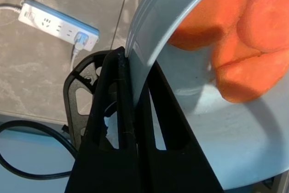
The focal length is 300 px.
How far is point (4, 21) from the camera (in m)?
0.792
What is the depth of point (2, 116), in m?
1.002
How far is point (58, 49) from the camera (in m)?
0.842
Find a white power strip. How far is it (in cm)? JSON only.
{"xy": [59, 24], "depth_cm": 76.5}
